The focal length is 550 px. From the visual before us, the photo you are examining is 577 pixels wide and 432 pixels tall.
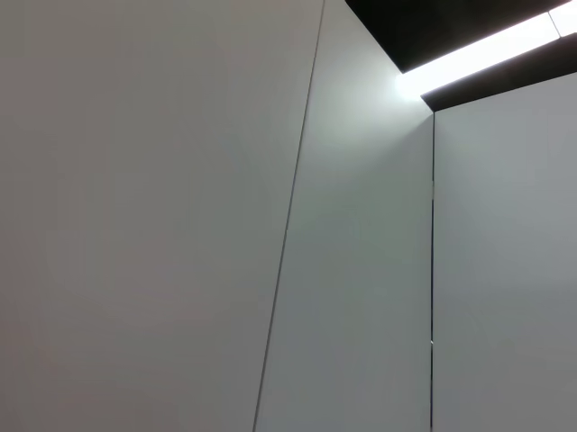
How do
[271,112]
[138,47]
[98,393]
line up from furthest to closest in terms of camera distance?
[271,112]
[138,47]
[98,393]

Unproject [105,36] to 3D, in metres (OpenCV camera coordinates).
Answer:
(-0.157, -0.161, 0.490)

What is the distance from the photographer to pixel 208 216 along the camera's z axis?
54.3 cm

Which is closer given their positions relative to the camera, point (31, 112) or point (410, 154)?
point (31, 112)

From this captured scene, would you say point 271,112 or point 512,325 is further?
point 512,325

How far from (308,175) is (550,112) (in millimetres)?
463

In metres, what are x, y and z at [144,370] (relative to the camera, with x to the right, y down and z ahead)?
(-0.114, 0.126, 0.457)

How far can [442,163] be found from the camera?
996 millimetres

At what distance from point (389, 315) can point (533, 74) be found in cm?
234.7

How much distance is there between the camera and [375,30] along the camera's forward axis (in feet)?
9.064

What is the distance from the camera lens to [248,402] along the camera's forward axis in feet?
1.768

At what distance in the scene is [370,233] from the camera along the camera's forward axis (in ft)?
2.561

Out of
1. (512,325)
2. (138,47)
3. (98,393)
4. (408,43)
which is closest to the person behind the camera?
(98,393)

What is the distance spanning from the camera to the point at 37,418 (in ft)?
1.262

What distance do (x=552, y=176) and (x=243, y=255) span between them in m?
0.545

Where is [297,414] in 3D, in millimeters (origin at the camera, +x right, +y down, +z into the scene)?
(17, 210, 591)

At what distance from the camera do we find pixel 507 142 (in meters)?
0.925

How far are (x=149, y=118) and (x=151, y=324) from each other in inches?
7.40

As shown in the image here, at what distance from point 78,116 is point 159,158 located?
81mm

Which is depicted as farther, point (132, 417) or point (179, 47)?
point (179, 47)

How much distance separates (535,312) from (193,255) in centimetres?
53.9

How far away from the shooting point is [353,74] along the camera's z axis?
2.681ft

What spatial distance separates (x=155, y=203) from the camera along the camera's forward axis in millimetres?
497
